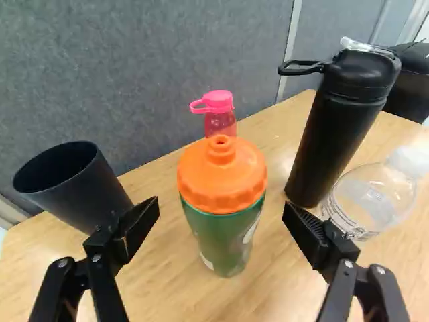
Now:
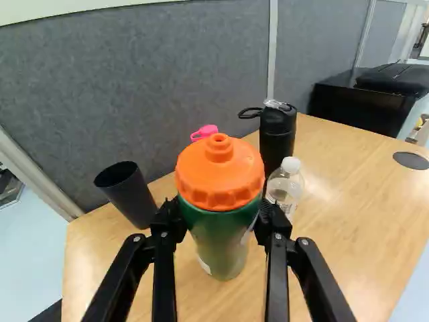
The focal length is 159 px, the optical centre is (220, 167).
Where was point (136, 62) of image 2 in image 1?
out of view
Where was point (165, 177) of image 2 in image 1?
[150, 164]
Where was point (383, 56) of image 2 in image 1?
[394, 37]
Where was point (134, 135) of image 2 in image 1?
[99, 99]
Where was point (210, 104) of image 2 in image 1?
[214, 64]
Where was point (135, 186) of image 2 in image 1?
[95, 188]
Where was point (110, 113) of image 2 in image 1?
[54, 58]
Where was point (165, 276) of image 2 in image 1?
on the gripper
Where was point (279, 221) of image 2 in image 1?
moved
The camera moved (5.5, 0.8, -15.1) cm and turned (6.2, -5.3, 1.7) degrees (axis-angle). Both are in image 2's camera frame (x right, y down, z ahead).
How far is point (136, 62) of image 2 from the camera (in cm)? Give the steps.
Same point in image 1: out of view, so can't triangulate
Estimated depth ≈ 42.3 cm
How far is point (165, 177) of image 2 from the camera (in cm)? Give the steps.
Same point in image 1: (150, 164)
Lens distortion: small
With the camera's turn undone = (150, 164) rotated by (-6.2, 5.3, -1.7) degrees = (167, 183)
Shift in y = 183 - 177 = 6 px, too small to triangulate
Estimated depth ≈ 59.1 cm
